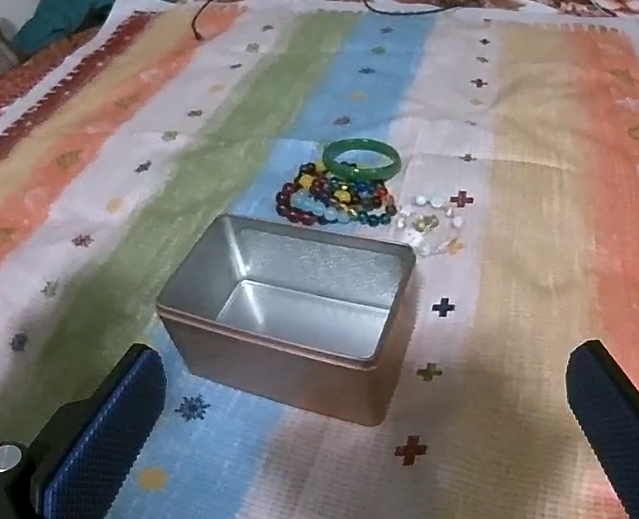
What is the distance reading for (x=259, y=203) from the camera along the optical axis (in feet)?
1.504

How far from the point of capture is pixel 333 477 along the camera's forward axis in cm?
26.9

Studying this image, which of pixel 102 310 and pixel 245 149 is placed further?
pixel 245 149

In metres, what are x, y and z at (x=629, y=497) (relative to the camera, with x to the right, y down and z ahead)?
(0.056, 0.047, 0.075)

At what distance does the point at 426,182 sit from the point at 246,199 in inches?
6.45

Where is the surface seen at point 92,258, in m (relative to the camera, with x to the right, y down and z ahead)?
(-0.206, 0.002, 0.429)

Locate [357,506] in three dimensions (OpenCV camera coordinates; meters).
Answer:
(0.018, 0.134, 0.253)

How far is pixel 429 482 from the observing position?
25.7 cm

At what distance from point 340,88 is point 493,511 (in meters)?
0.494

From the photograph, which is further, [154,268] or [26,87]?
[26,87]

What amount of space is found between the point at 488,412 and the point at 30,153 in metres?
0.619

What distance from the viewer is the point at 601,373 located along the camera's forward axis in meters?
0.094

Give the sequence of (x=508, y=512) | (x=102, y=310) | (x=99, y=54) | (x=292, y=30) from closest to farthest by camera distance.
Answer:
1. (x=508, y=512)
2. (x=102, y=310)
3. (x=292, y=30)
4. (x=99, y=54)

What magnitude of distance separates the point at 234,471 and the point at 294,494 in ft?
0.129

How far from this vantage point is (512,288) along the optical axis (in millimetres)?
349

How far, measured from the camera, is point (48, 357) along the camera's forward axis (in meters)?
0.356

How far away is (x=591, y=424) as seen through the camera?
0.315ft

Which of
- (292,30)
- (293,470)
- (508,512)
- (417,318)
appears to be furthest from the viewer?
(292,30)

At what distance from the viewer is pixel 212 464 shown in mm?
283

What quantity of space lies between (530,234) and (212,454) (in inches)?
11.28

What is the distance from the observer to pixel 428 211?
42.0cm

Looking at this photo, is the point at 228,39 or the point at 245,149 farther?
the point at 228,39

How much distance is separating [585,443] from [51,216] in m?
0.515
